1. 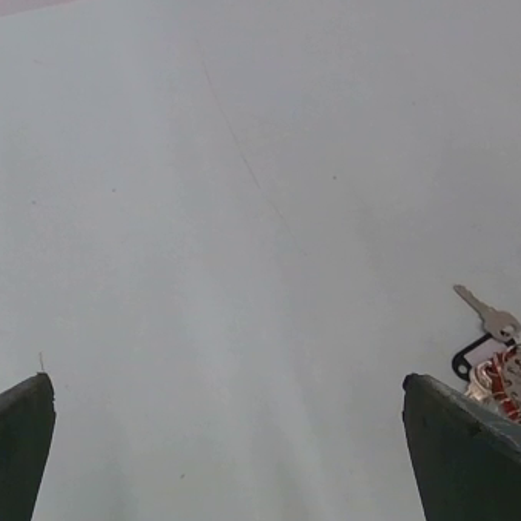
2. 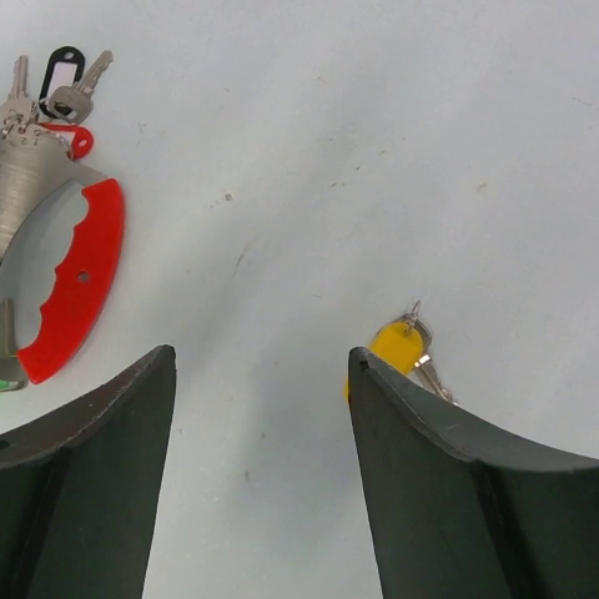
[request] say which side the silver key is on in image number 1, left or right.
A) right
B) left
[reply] A) right
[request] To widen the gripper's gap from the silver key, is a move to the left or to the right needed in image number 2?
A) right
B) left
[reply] A) right
